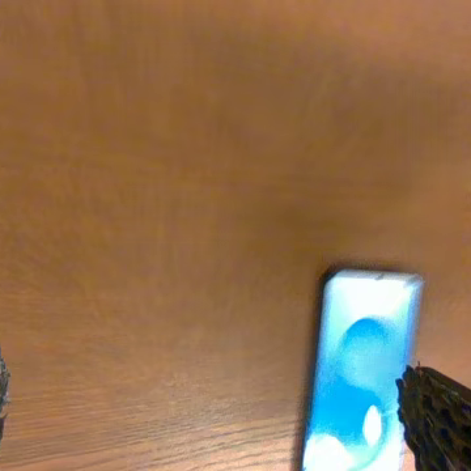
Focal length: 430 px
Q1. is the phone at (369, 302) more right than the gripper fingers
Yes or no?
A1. Yes

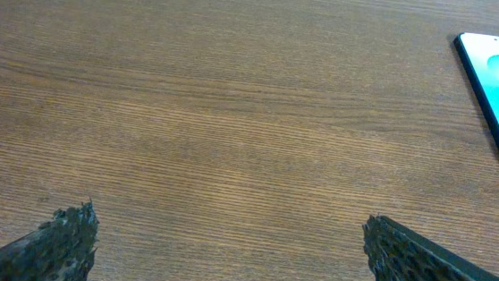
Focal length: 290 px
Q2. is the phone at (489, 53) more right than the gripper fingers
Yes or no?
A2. Yes

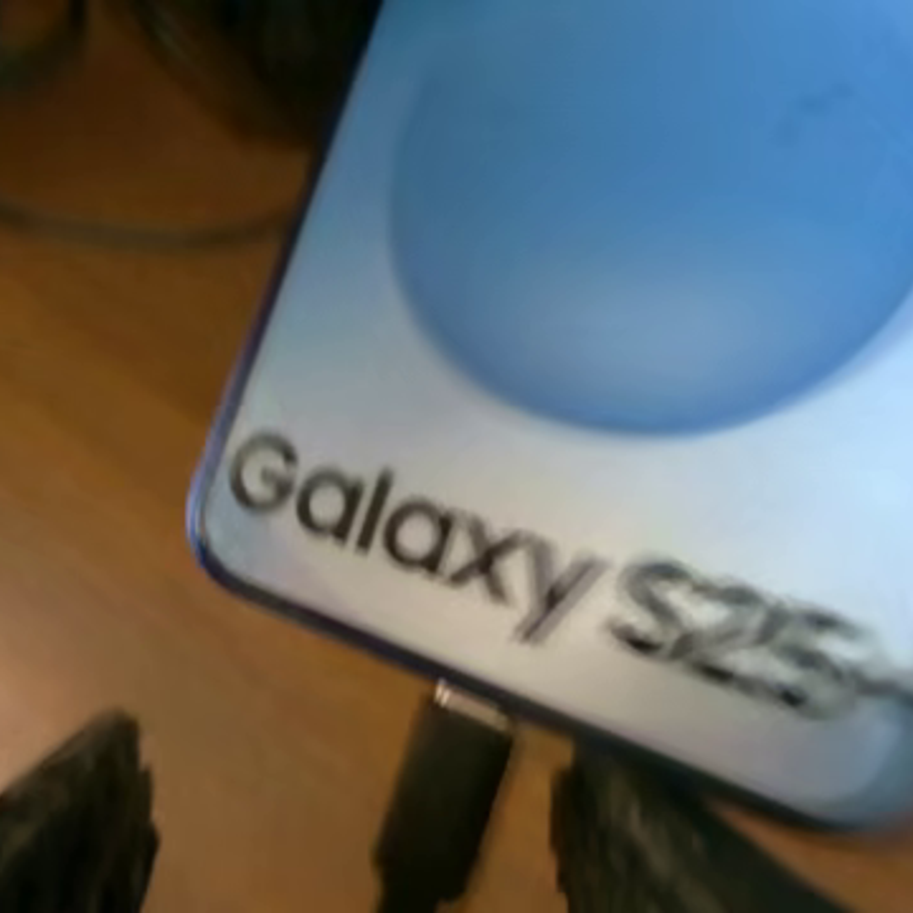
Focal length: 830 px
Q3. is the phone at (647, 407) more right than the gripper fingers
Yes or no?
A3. Yes

